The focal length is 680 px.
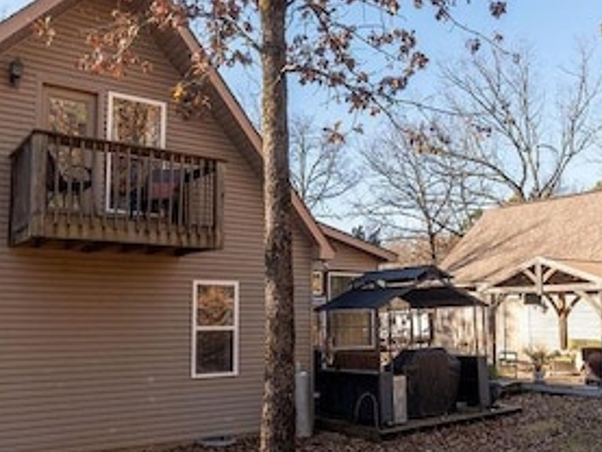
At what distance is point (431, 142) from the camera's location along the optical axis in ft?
24.0

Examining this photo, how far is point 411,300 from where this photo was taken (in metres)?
14.2

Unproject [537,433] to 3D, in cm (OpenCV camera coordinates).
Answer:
(397, 349, 1127)

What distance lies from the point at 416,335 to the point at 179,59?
55.4 ft

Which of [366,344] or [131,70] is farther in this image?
[366,344]

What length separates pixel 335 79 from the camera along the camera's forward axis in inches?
270

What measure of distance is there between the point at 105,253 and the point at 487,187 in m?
28.9

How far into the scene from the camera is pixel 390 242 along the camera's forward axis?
42.0m

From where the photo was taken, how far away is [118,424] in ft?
32.8

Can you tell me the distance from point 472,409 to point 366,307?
2994mm

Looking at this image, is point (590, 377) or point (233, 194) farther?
point (590, 377)

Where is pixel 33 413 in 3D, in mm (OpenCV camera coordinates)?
(-3730, 2629, 9295)

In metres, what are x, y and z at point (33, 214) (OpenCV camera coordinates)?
(-3.42, -0.14, 8.61)

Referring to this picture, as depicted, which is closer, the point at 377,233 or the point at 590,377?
the point at 590,377

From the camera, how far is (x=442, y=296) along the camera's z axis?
46.9ft

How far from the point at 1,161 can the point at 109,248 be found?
191cm

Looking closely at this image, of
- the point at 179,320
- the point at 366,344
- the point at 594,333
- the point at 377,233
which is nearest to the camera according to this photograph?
the point at 179,320

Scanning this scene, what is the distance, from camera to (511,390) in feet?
52.3

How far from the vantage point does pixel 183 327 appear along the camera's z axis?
1085 cm

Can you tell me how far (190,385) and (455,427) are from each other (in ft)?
15.7

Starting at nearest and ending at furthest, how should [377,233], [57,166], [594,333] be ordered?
[57,166] → [594,333] → [377,233]

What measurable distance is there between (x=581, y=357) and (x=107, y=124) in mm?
14128

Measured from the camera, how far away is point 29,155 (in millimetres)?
9017
